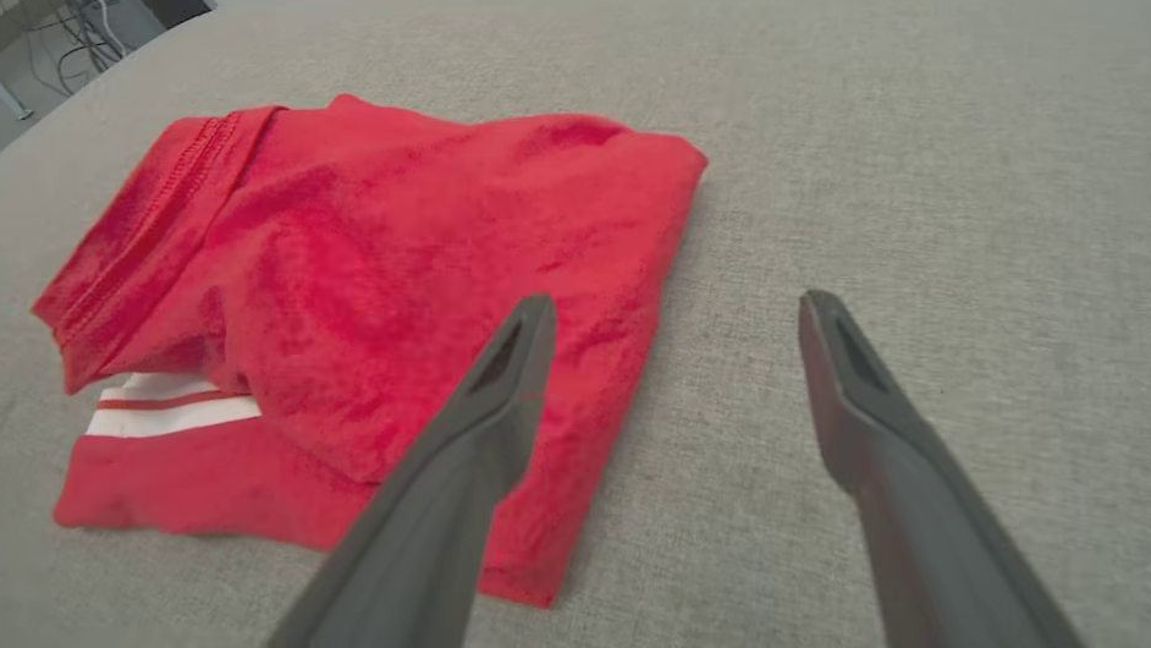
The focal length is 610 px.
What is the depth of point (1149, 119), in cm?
21.3
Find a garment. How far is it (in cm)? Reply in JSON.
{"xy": [363, 283], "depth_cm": 19.2}
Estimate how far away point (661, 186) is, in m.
0.20
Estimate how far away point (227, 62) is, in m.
0.43
